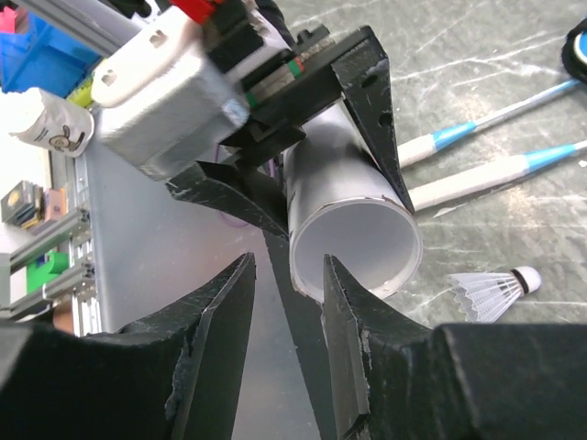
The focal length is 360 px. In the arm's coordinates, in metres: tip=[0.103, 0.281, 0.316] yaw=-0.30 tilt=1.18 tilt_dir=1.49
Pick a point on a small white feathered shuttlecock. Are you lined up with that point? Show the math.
Small white feathered shuttlecock: pixel (486, 295)
Going straight down, the gripper lands at: (425, 293)
Offset right in the image ≈ 0.064 m
Offset up in the image ≈ -0.005 m
Image right, in the arm's axes = (cos(yaw), sin(yaw)) = (cos(-0.30), sin(-0.30)) = (0.955, -0.296)
Image up, in the arm's axes = (-sin(yaw), cos(yaw)) = (0.296, 0.955)
Move = offset right · image right + offset up · image up = 0.064 · (0.955, -0.296) + (-0.005) · (0.296, 0.955) = (0.060, -0.024) m
Goal = tip + move = (0.103, 0.281) + (0.060, -0.024) = (0.163, 0.257) m
Distance to move = √(0.060² + (-0.024)²) = 0.065 m
Lined up (within 0.02 m)? 0.065 ≥ 0.02, so no
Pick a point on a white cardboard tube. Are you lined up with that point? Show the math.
White cardboard tube: pixel (347, 214)
Going straight down, the gripper lands at: (425, 293)
Offset right in the image ≈ 0.015 m (measured in the arm's xy plane; from this camera angle, the point appears left of the landing spot)
Offset up in the image ≈ 0.026 m
Image right, in the arm's axes = (cos(yaw), sin(yaw)) = (cos(-0.30), sin(-0.30)) = (0.955, -0.296)
Image up, in the arm's axes = (-sin(yaw), cos(yaw)) = (0.296, 0.955)
Move = offset right · image right + offset up · image up = 0.015 · (0.955, -0.296) + 0.026 · (0.296, 0.955) = (0.022, 0.020) m
Goal = tip + move = (0.103, 0.281) + (0.022, 0.020) = (0.125, 0.301) m
Distance to move = √(0.022² + 0.020²) = 0.030 m
Lined up (within 0.02 m)? 0.030 ≥ 0.02, so no
